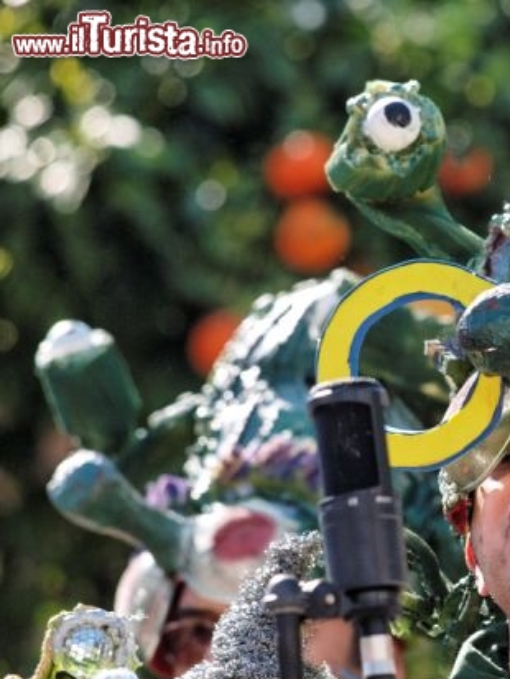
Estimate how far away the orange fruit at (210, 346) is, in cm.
1457.8
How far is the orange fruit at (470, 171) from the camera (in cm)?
1520.3
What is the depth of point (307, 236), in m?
14.76
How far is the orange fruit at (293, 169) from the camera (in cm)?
1491.4
